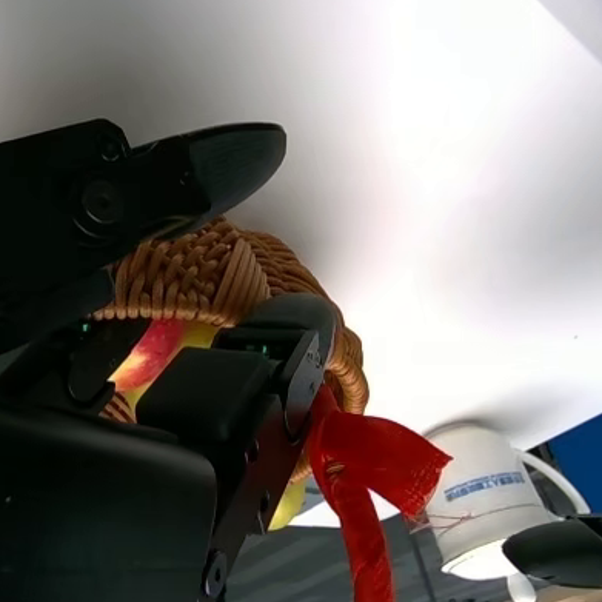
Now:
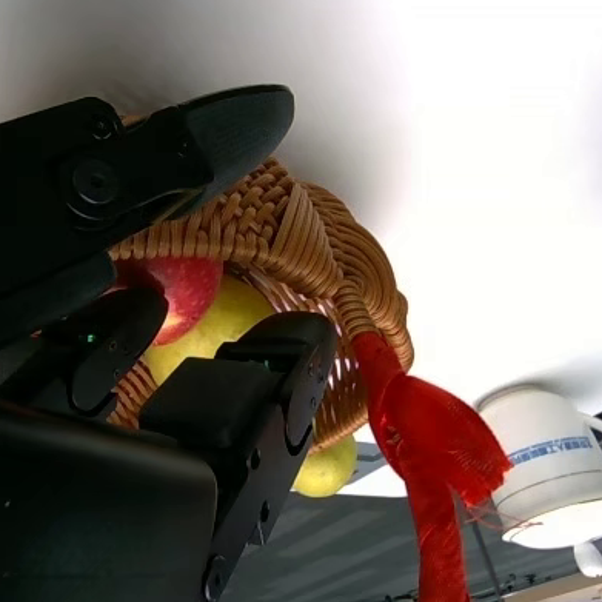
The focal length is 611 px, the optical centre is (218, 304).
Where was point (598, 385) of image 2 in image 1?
[529, 422]
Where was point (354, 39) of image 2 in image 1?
[314, 110]
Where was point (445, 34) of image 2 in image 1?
[396, 110]
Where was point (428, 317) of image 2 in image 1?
[376, 358]
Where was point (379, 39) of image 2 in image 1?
[336, 111]
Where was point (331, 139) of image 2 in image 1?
[290, 196]
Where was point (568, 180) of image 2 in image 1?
[504, 239]
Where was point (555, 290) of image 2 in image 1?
[491, 335]
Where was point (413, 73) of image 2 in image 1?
[366, 142]
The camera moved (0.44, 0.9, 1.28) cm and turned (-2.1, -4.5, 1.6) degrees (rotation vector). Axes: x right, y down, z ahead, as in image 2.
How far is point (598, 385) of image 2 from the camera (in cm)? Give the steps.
Match in image 1: (529, 422)
Lens distortion: small
Corrected for the turn = (529, 422) rotated by (2.1, 4.5, -1.6) degrees = (593, 394)
Disparity in y = 394 − 385 = 9 px, too small to triangulate
Depth ≈ 47.3 cm
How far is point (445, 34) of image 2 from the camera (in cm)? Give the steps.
Match in image 1: (396, 110)
Lens distortion: small
Corrected for the turn = (396, 110) rotated by (2.1, 4.5, -1.6) degrees = (446, 74)
Disparity in y = 74 − 34 = 40 px
Pixels from centre = 74 − 304 = -230 px
Depth = (focal length × move down − pixels from centre × move ahead) / disparity = (611 × 0.9 − (-230) × 1.28) / 40 = (549.9 − (-294.4)) / 40 = 844.3 / 40 = 21.1 cm
